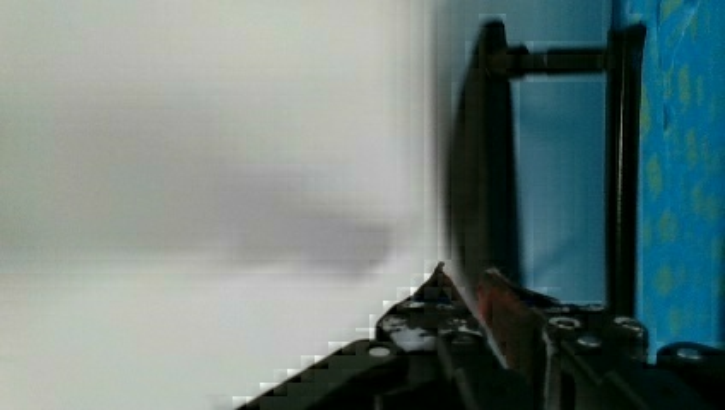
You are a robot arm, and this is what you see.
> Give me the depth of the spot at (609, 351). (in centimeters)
11.2 centimeters
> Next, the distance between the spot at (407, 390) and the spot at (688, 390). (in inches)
1.9 inches
